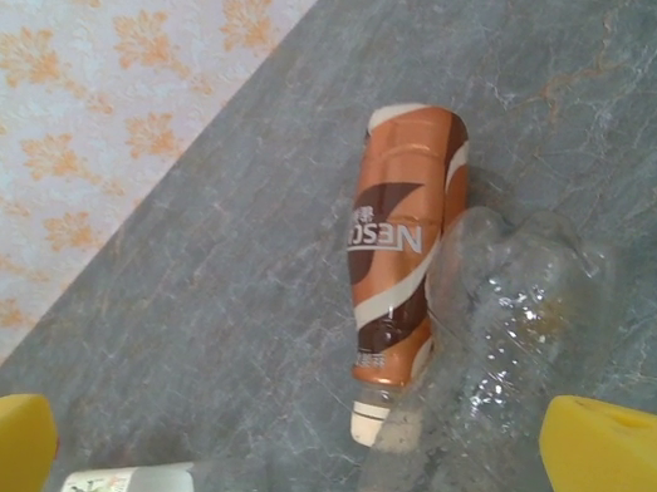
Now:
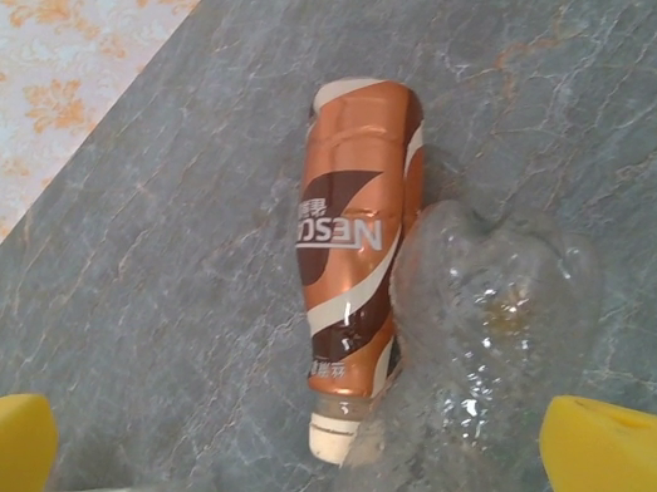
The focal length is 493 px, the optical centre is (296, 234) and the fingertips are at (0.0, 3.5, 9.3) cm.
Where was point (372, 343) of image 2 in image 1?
[411, 338]
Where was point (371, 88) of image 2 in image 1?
[419, 112]
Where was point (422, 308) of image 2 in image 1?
[451, 299]
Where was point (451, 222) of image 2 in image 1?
[480, 225]
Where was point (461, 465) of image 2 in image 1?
[484, 451]
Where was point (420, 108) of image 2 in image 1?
[464, 130]
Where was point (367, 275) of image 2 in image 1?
[408, 274]
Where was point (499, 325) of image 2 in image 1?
[521, 318]
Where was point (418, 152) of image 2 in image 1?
[461, 169]
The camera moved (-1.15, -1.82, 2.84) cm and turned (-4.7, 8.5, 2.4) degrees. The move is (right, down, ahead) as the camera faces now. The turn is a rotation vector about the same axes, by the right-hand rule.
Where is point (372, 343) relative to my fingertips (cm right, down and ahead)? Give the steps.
Same point in image 1: (411, 338)
Lens distortion: small
With the camera's turn undone = (411, 338) rotated by (4.7, -8.5, -2.4) degrees = (338, 291)
Disparity in y = 291 - 343 = -52 px
Pixels from centre = 291 - 234 = 57 px
Depth = (focal length × move down - pixels from centre × move ahead) / disparity = (493 × (-1.82) - 57 × 2.84) / (-52) = (-897.26 - 161.88) / (-52) = -1059.14 / (-52) = 20.4 cm
Right of the camera = (x - centre x) × depth / focal length = (372 - 296) × 20.4 / 493 = 3.1 cm
Down from the camera = (y - centre y) × depth / focal length = (343 - 234) × 20.4 / 493 = 4.5 cm
From the fingertips = (right, down, depth) - fingertips = (3.1, 4.5, 20.4) - (0.0, 3.5, 9.3) = (3.1, 1.0, 11.1) cm
Between the fingers? no
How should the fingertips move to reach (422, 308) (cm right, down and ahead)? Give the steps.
Same point in image 1: (451, 299)
Lens distortion: small
With the camera's turn undone = (451, 299) rotated by (4.7, -8.5, -2.4) degrees = (375, 252)
Disparity in y = 252 - 308 = -56 px
Pixels from centre = 252 - 234 = 18 px
Depth = (focal length × move down - pixels from centre × move ahead) / disparity = (493 × (-1.82) - 18 × 2.84) / (-56) = (-897.26 - 51.12) / (-56) = -948.38 / (-56) = 16.9 cm
Right of the camera = (x - centre x) × depth / focal length = (422 - 296) × 16.9 / 493 = 4.3 cm
Down from the camera = (y - centre y) × depth / focal length = (308 - 234) × 16.9 / 493 = 2.5 cm
From the fingertips = (right, down, depth) - fingertips = (4.3, 2.5, 16.9) - (0.0, 3.5, 9.3) = (4.3, -1.0, 7.6) cm
Between the fingers? no
